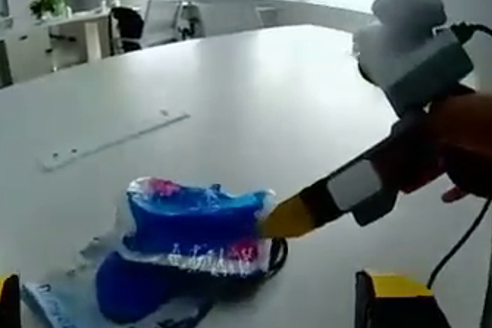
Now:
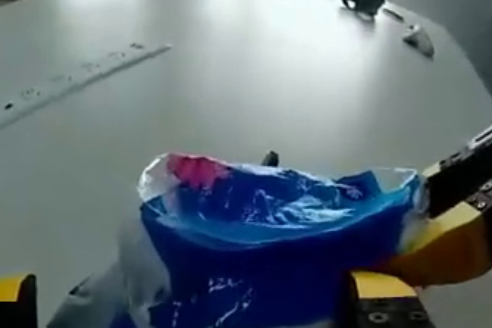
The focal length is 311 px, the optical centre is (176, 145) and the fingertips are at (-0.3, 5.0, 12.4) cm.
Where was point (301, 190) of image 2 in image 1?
[212, 197]
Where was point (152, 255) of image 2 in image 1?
[129, 215]
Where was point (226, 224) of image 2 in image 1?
[167, 206]
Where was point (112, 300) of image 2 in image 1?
[112, 244]
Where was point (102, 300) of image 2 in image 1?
[107, 244]
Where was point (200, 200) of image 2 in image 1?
[163, 199]
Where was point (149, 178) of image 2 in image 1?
[136, 185]
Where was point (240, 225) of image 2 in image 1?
[174, 207]
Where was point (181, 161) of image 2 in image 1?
[157, 181]
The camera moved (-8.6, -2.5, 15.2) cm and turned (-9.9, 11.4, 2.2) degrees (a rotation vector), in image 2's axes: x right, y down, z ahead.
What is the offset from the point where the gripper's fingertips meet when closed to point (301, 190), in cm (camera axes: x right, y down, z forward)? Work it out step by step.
Match in image 1: (212, 197)
Lens distortion: small
With the camera's turn undone = (212, 197) rotated by (9.9, -11.4, -2.2) degrees = (151, 142)
Disparity in x = 151 - 301 = -150 px
Pixels from centre = 151 - 176 = -25 px
Depth = (focal length * move right - pixels from centre * move ahead) / disparity = (311 * (-8.6) - (-25) * 15.2) / (-150) = (-2674.6 - (-380)) / (-150) = -2294.6 / (-150) = 15.3 cm
Right of the camera: about 6.6 cm
Down from the camera: about 2.3 cm
Offset = (right, down, depth) - fingertips = (6.6, 2.3, 15.3) - (-0.3, 5.0, 12.4) = (6.9, -2.7, 2.9) cm
Would closing now pinch that exact spot? no
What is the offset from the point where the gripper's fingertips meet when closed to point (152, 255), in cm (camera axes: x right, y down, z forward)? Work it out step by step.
Match in image 1: (129, 215)
Lens distortion: small
With the camera's turn undone = (129, 215) rotated by (9.9, -11.4, -2.2) degrees = (67, 165)
Disparity in y = 165 - 255 = -90 px
Pixels from centre = 165 - 145 = 20 px
Depth = (focal length * move down - pixels from centre * move ahead) / disparity = (311 * (-2.5) - 20 * 15.2) / (-90) = (-777.5 - 304) / (-90) = -1081.5 / (-90) = 12.0 cm
Right of the camera: about -1.0 cm
Down from the camera: about 4.4 cm
Offset = (right, down, depth) - fingertips = (-1.0, 4.4, 12.0) - (-0.3, 5.0, 12.4) = (-0.7, -0.6, -0.4) cm
Would closing now pinch that exact spot? yes
